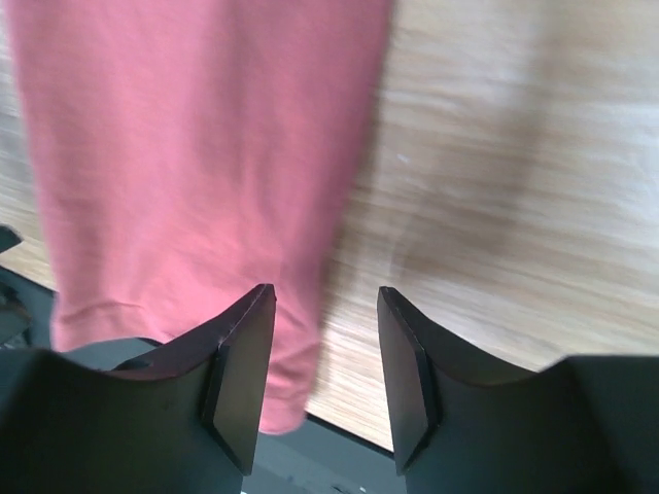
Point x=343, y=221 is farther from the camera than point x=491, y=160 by 3.3cm.
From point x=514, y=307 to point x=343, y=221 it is 6.6cm.
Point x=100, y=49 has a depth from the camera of 16.7cm.
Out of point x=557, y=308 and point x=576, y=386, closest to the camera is point x=576, y=386.
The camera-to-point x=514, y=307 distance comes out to 13.5cm.
